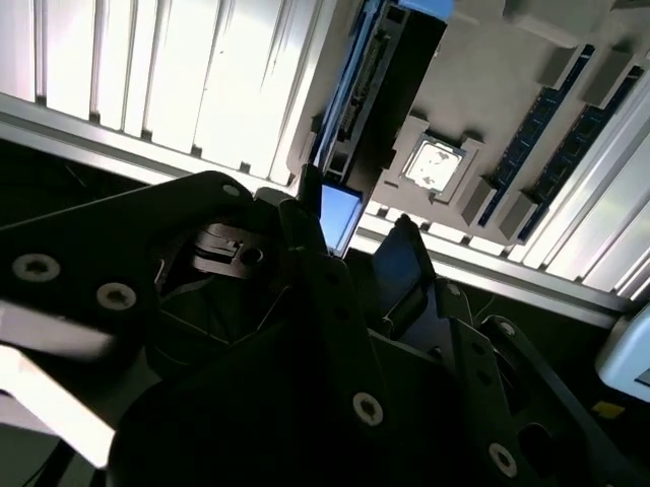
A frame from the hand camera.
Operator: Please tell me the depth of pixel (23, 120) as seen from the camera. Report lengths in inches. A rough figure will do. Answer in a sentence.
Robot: From where the picture was taken, pixel (23, 120) is about 12 in away.
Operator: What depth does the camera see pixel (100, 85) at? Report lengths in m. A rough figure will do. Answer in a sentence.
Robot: Seen from the camera, pixel (100, 85) lies at a depth of 0.29 m.
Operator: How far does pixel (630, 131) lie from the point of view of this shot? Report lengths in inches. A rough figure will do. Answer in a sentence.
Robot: The range from the camera to pixel (630, 131) is 12 in.
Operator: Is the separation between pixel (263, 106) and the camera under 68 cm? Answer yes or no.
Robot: Yes
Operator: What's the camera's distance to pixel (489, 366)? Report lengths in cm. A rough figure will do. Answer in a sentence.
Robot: Looking through the camera, pixel (489, 366) is about 9 cm away.
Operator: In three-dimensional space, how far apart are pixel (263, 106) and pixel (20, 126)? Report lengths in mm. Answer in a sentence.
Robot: In the real scene, pixel (263, 106) and pixel (20, 126) are separated by 191 mm, point to point.
